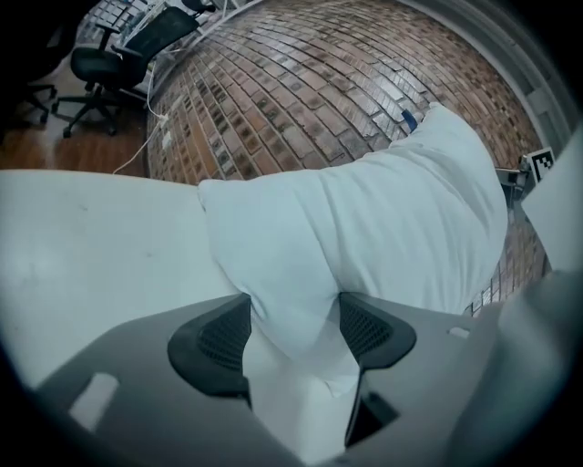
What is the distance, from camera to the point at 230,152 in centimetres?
44.4

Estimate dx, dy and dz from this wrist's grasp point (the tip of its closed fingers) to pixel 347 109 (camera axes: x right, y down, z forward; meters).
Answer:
(0.155, -0.411, 0.205)

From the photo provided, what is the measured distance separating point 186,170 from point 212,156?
19.4 centimetres

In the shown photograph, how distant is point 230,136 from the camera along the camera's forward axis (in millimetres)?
437

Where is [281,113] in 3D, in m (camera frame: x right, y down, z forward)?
(-0.036, -0.385, 0.373)

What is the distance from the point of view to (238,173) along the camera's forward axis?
1.447 feet

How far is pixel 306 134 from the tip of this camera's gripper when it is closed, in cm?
42.2

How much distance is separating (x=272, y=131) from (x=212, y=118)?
347 millimetres

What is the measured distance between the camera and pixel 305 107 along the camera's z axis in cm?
34.9

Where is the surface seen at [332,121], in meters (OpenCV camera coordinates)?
(0.115, -0.318, 0.334)

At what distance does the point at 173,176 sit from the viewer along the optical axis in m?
0.565

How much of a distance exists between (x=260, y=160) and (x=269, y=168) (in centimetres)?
4.2

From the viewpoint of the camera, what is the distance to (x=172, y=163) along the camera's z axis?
1.848 feet

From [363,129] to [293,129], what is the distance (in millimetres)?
205

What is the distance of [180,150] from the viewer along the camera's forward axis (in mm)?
534

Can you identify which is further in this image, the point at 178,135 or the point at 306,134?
the point at 178,135

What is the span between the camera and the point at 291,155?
381 mm

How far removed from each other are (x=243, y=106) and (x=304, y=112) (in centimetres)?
26.1

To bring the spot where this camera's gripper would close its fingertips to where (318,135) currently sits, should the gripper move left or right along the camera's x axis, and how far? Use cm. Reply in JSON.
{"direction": "right", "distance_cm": 6.6}

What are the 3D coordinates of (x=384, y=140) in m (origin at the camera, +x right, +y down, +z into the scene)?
(0.255, -0.249, 0.297)

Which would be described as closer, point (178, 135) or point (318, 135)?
point (318, 135)

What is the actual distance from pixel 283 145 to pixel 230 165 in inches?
8.36

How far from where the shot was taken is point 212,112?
0.456 m
